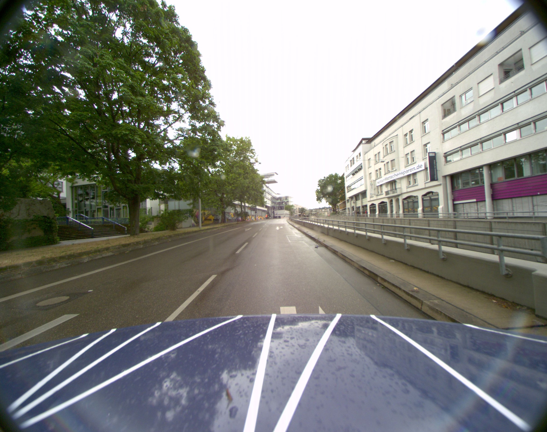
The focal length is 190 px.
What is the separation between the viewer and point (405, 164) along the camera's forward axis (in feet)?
107

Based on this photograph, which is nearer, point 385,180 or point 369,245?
point 369,245

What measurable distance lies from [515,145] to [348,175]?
42459 mm

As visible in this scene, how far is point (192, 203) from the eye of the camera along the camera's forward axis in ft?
90.6

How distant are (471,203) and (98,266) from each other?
34400mm

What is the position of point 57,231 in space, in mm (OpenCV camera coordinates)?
(-16935, 1029, 15018)

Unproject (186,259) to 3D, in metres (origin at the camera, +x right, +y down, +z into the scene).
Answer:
(-3.62, 1.72, 7.93)

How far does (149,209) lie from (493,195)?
4513 cm

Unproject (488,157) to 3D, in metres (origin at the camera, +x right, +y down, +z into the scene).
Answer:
(22.41, -6.36, 20.13)

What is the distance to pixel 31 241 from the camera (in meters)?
13.5

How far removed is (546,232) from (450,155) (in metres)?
21.6

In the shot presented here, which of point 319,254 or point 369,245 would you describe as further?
point 319,254

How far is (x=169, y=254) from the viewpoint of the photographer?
9173 mm

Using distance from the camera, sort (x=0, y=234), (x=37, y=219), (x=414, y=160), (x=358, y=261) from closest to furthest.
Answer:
(x=358, y=261) → (x=0, y=234) → (x=37, y=219) → (x=414, y=160)

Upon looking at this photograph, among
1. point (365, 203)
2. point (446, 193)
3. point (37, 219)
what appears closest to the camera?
point (37, 219)

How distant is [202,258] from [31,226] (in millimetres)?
15297

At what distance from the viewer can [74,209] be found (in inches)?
1402

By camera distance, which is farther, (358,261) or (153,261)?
(153,261)

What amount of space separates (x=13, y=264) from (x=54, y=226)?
37.2 ft

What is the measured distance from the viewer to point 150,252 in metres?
10.1

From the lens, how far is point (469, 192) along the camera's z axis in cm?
2306

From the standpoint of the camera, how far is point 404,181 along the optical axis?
3317 centimetres

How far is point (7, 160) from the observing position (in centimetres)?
730
